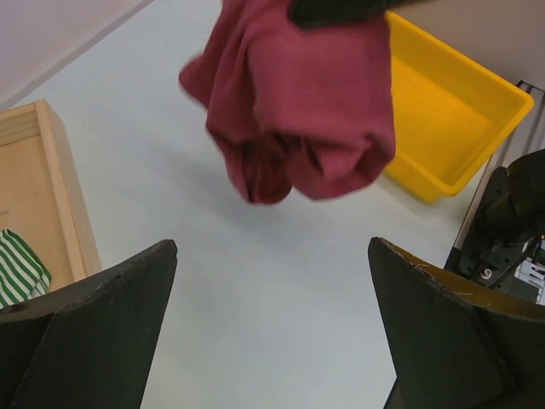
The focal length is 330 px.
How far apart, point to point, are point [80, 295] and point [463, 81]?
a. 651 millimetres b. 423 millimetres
a
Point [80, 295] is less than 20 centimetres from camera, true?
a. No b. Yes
b
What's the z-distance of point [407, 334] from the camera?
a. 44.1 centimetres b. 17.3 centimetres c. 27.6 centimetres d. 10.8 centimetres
d
